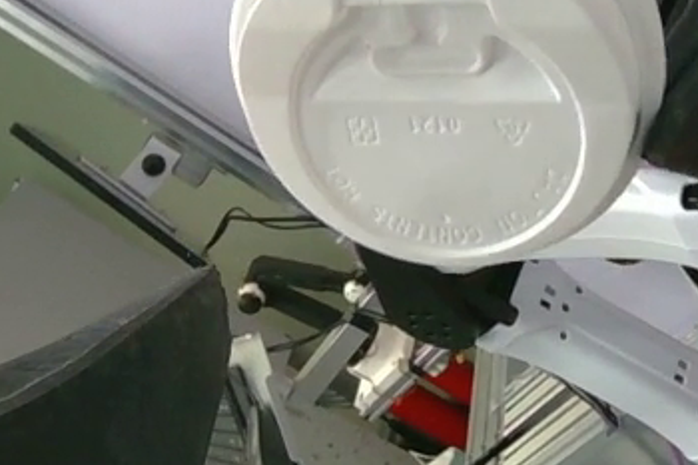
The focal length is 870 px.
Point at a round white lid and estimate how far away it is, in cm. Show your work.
Location: (451, 52)
Edge pixels: (234, 62), (663, 62)
Size in pixels = 663 - 234 = 429 px
Physical size ≈ 8.3 cm
Depth = focal length × physical size / size in pixels = 870 × 8.3 / 429 = 16.8 cm
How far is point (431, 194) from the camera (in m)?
0.18
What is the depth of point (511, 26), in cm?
15.3
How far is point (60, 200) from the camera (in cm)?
262.9
